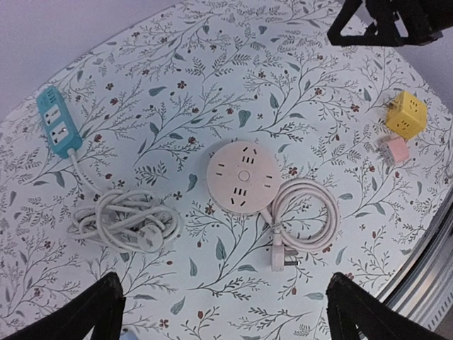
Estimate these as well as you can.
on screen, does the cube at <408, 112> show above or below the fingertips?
above
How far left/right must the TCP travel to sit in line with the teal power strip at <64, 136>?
left 268 mm
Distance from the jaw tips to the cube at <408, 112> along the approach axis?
268 mm
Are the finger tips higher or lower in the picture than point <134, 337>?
higher
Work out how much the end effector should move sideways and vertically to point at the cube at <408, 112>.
right 309 mm and up 34 mm
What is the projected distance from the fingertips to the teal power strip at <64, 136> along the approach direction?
266 mm
